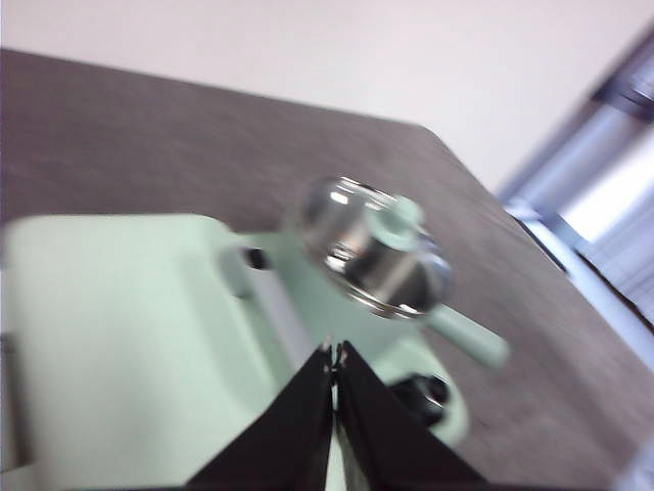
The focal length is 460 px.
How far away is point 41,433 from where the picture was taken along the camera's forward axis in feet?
0.795

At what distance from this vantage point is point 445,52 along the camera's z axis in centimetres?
96.9

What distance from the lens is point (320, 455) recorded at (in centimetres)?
9.5

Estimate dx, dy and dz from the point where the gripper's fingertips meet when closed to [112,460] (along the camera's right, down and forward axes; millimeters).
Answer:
(-118, 83, 122)

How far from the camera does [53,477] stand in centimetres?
23.1

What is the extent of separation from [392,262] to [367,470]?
12.47 inches

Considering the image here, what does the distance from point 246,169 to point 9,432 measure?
1.483 ft

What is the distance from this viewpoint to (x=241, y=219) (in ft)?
1.851

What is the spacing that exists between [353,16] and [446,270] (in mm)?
550

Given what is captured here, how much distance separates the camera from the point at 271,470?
0.230 feet

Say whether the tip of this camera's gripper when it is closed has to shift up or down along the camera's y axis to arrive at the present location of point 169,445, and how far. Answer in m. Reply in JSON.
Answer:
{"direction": "down", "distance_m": 0.083}

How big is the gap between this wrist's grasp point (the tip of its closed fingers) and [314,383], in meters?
0.027

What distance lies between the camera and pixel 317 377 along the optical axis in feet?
0.327

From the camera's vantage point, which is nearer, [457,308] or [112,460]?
[112,460]

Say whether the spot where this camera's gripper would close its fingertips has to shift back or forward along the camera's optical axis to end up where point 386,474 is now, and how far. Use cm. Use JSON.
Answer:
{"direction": "back", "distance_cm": 5.5}

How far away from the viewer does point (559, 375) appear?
667mm

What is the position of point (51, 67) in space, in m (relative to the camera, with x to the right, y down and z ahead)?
(-0.360, -0.228, 0.592)

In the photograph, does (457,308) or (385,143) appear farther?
(385,143)

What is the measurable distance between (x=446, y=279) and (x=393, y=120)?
702mm

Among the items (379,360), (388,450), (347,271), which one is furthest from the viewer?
(379,360)

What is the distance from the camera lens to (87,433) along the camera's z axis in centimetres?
24.8

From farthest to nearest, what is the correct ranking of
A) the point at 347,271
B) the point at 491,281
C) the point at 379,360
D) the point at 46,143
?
the point at 491,281, the point at 46,143, the point at 379,360, the point at 347,271

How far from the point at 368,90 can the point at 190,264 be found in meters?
0.697

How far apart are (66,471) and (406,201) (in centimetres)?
29.0

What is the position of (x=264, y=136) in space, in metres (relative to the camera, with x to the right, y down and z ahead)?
(-0.110, -0.171, 0.726)

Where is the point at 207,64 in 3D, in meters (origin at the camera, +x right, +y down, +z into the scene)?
(-0.197, -0.282, 0.726)

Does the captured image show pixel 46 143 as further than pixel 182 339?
Yes
